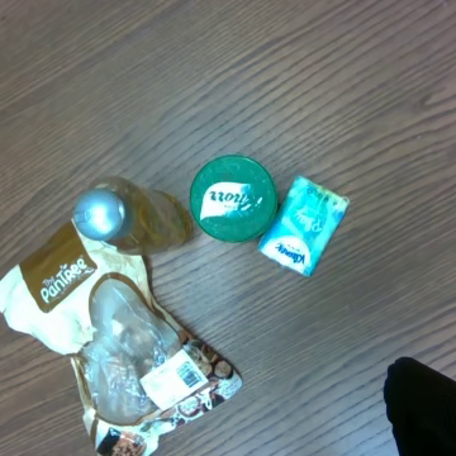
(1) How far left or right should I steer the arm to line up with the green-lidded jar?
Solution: right 31 mm
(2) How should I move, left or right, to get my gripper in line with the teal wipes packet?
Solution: right
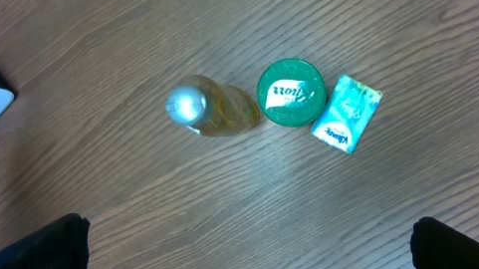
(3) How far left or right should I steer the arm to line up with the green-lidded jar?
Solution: right 29 mm
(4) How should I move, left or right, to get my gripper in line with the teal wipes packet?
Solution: right
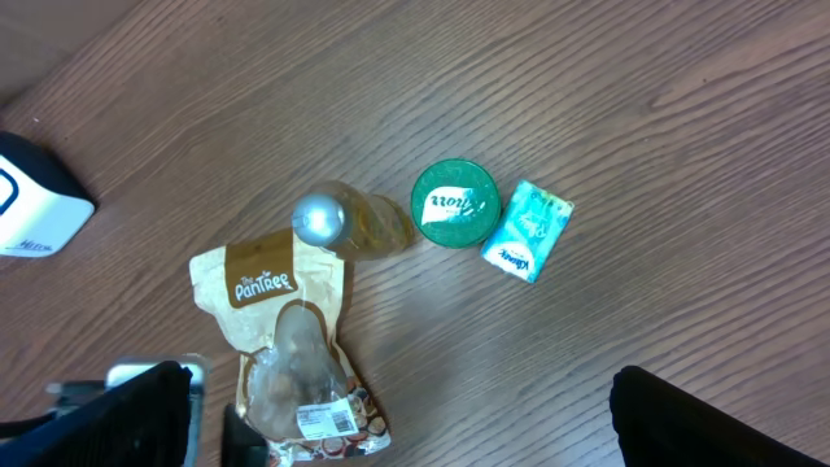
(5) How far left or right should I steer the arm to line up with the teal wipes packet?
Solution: right 86 mm
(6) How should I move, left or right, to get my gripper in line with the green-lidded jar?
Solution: right
